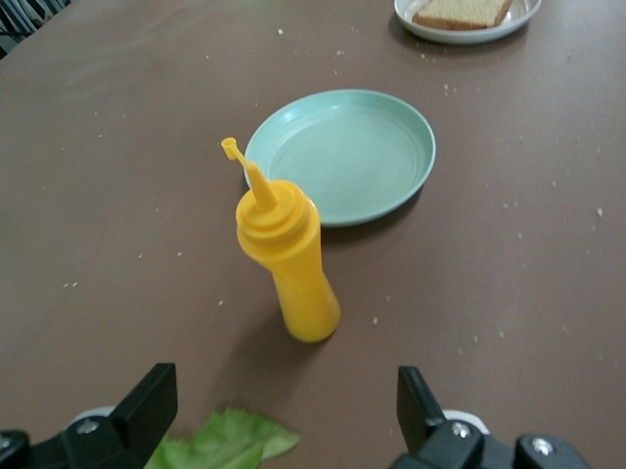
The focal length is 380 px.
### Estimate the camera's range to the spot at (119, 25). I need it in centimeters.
Around 70.5 centimeters.

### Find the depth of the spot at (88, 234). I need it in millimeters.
Around 408 millimeters.

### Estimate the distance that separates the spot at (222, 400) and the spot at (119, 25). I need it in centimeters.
Around 73.1 centimeters.

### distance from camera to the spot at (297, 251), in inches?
Around 7.8 inches.

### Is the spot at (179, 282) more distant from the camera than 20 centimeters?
Yes.

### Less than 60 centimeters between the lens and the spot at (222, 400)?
Yes.

